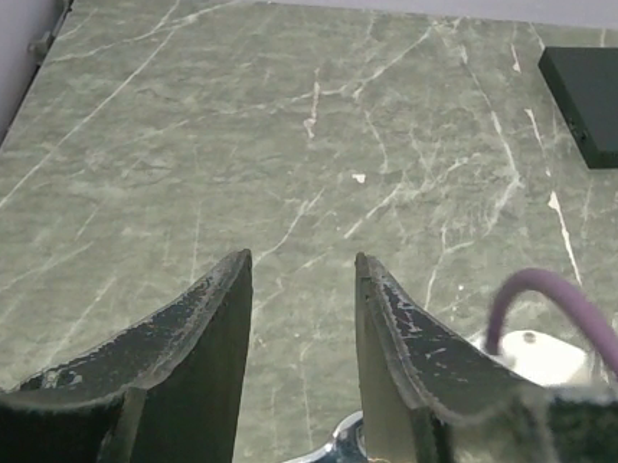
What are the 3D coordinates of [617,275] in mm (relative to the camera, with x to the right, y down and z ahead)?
(256, 36, 510)

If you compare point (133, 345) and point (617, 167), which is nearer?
point (133, 345)

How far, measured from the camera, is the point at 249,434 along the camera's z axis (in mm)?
419

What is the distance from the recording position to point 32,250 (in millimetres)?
496

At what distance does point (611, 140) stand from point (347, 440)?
1.242ft

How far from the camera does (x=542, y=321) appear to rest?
1.575 feet

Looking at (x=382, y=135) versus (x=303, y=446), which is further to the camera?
(x=382, y=135)

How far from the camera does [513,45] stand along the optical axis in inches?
27.37

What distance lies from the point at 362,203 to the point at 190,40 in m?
0.282

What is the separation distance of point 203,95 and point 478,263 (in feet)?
1.022

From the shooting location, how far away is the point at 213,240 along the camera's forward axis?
51.1 cm

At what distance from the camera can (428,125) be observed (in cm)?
60.6

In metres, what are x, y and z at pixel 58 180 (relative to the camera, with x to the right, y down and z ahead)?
(-0.216, -0.045, 0.540)

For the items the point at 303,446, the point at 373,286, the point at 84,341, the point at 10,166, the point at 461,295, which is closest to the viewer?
the point at 373,286

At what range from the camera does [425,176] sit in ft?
1.853

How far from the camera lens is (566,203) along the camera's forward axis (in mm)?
555

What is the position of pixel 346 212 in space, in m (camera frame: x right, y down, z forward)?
(0.033, -0.017, 0.536)

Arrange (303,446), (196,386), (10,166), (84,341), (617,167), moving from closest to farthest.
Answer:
(196,386), (303,446), (84,341), (10,166), (617,167)

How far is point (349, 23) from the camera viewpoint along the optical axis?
0.700 m

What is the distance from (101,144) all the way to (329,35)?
0.280 m

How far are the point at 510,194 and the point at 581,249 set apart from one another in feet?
0.252

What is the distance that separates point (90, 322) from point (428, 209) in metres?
0.289

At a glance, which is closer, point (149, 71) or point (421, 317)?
point (421, 317)
